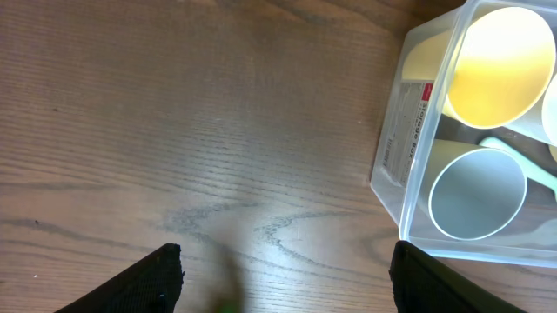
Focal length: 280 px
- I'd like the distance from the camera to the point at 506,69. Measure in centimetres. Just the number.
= 21.0
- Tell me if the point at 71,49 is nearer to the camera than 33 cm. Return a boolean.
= true
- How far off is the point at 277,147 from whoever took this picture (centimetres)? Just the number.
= 28.3
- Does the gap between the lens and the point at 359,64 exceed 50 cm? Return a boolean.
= false
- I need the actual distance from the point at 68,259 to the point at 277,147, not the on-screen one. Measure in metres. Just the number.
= 0.256
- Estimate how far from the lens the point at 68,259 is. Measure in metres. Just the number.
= 0.301
